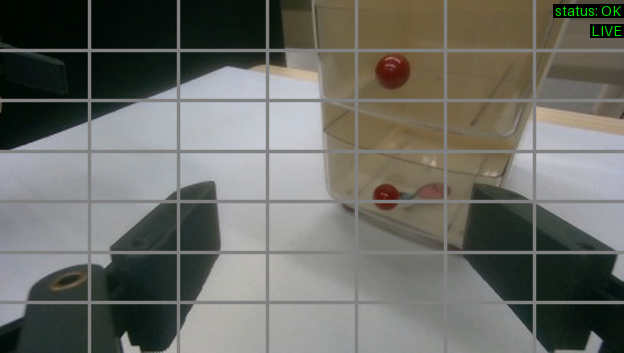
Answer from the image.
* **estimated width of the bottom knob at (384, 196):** 16 millimeters
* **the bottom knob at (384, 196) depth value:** 201 millimeters
